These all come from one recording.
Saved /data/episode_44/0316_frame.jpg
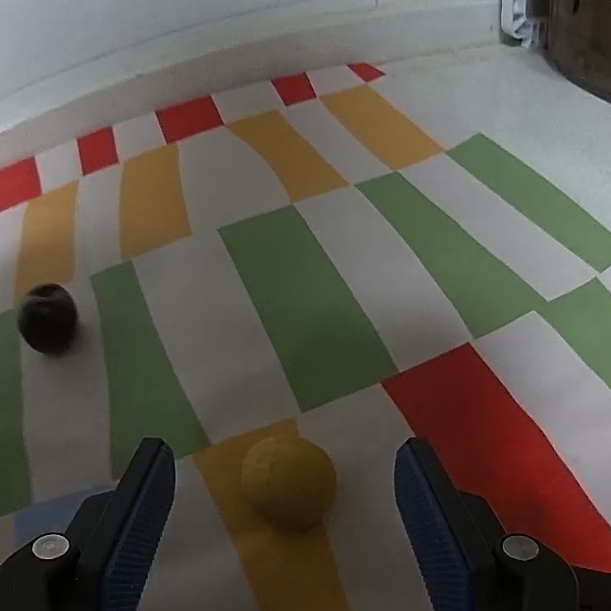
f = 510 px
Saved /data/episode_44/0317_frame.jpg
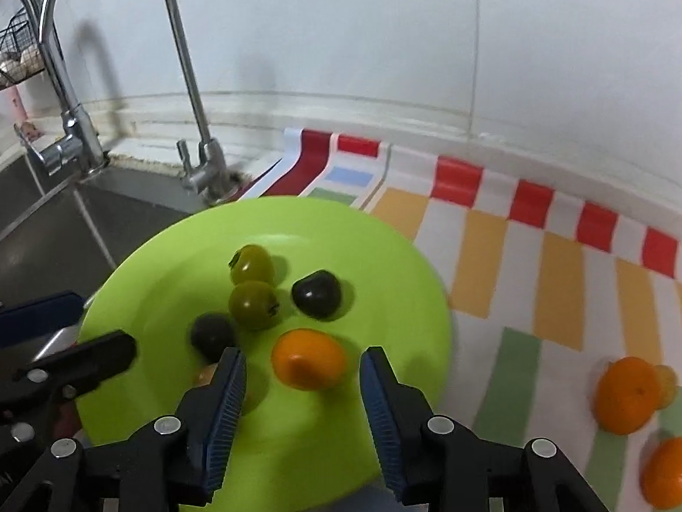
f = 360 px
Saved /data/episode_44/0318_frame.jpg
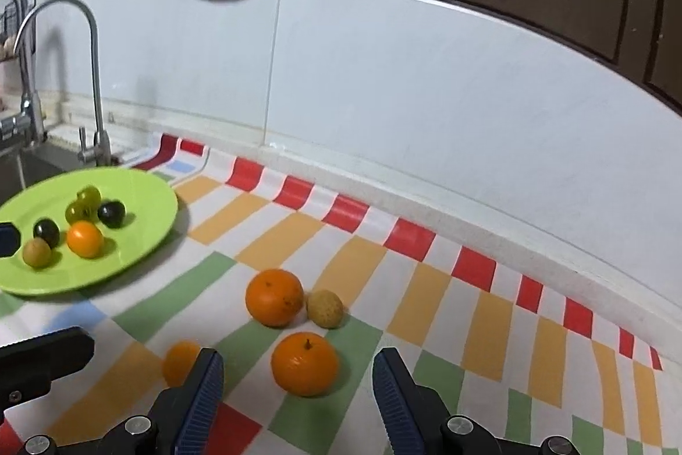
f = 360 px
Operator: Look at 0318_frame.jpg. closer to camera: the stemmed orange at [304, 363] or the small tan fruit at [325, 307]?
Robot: the stemmed orange
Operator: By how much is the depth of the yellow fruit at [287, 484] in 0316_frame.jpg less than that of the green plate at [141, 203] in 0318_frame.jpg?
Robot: 0.214 metres
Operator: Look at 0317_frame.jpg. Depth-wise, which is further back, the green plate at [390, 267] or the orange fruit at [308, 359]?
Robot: the green plate
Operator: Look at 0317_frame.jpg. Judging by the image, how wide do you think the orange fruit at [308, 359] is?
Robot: roughly 0.037 metres
